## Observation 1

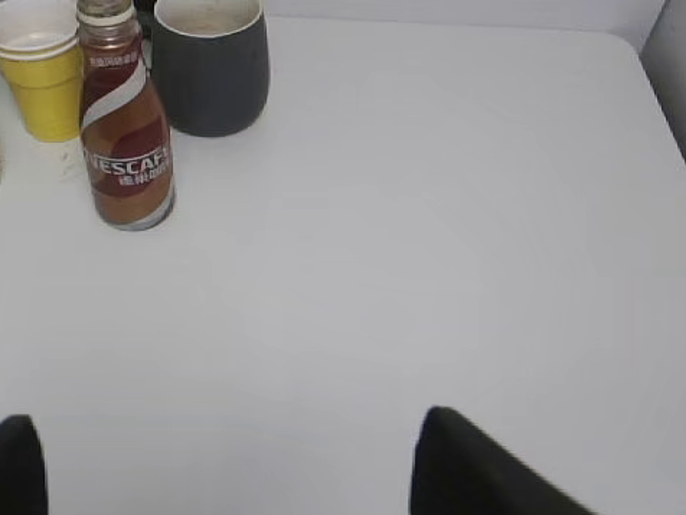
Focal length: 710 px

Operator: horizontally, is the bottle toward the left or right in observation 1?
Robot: left
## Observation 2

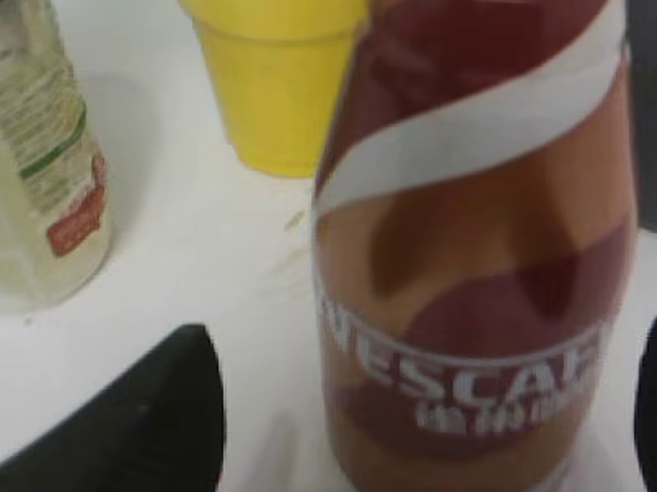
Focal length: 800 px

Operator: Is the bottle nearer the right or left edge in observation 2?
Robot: right
